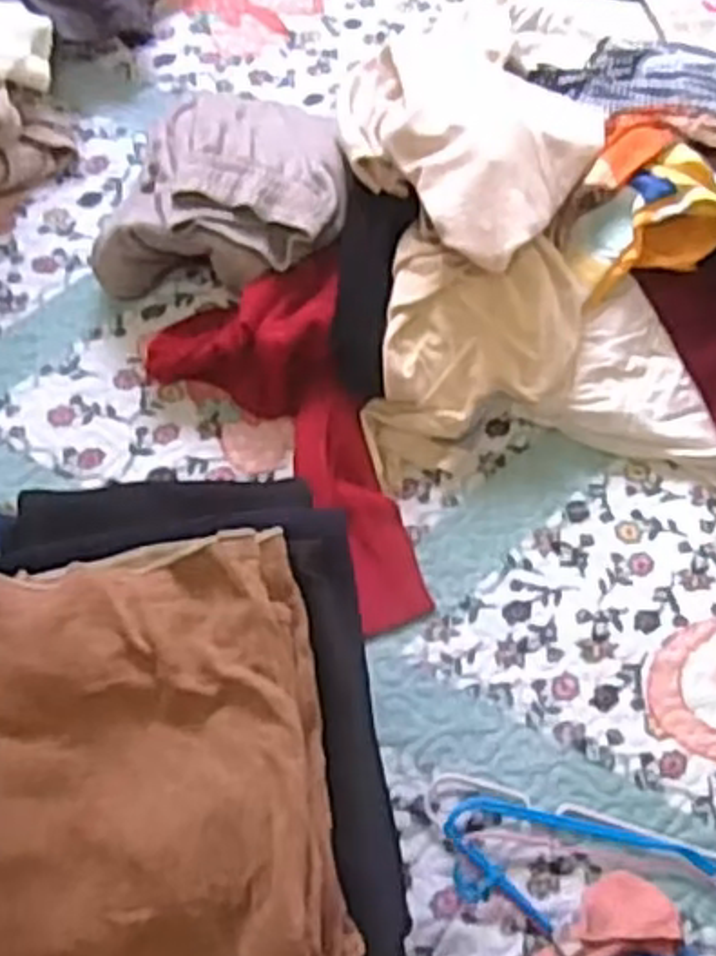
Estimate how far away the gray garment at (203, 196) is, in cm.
110.7
